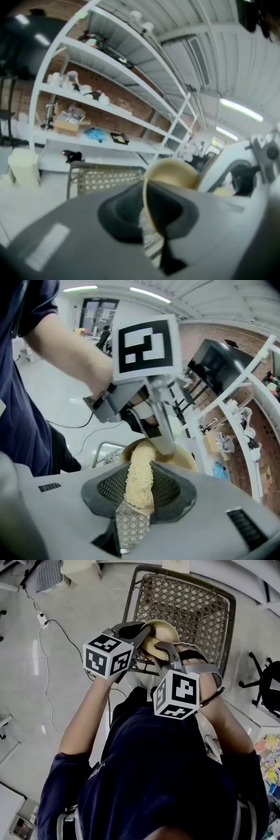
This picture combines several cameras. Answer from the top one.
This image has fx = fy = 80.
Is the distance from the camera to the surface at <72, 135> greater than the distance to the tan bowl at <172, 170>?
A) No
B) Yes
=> B)
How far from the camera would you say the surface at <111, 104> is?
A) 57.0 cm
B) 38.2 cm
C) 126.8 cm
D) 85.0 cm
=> D)
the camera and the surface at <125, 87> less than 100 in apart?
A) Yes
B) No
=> A)
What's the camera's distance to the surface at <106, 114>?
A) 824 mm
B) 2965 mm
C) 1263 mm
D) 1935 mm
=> C)
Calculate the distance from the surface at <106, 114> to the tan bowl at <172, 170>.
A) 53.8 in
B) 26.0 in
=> A)
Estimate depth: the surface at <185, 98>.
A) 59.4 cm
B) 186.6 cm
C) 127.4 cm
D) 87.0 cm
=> C)
